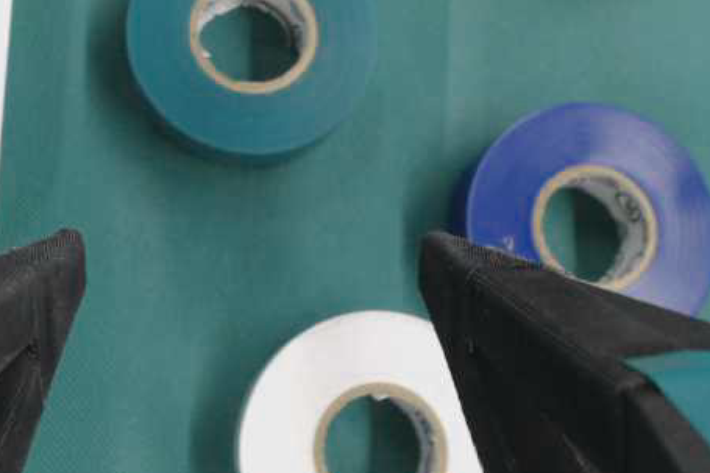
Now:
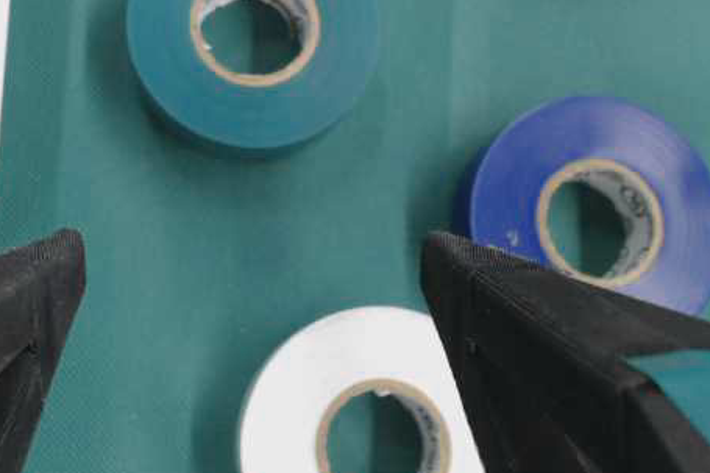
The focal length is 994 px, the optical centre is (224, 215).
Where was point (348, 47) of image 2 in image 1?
[346, 54]
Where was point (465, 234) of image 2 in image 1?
[463, 236]
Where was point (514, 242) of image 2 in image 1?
[510, 247]
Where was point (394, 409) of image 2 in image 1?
[391, 413]
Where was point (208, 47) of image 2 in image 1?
[207, 55]
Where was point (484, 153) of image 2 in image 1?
[481, 158]
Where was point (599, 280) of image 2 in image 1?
[596, 283]
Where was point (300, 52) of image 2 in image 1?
[298, 59]
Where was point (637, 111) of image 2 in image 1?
[631, 117]
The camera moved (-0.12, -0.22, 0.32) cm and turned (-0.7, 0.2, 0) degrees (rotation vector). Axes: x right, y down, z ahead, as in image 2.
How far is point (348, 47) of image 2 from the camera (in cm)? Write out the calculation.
Match in image 1: (346, 54)
Lens distortion: small
Without the rotation = (346, 54) rotated by (0.7, -0.2, 0) degrees = (343, 42)
Shift in x = 343 - 348 = -5 px, too small to triangulate
Depth ≈ 28.1 cm
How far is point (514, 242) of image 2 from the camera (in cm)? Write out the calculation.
Match in image 1: (510, 247)
Lens distortion: small
Without the rotation = (510, 247) rotated by (0.7, -0.2, 0) degrees = (506, 235)
Shift in x = 506 - 514 = -8 px, too small to triangulate
Depth ≈ 27.5 cm
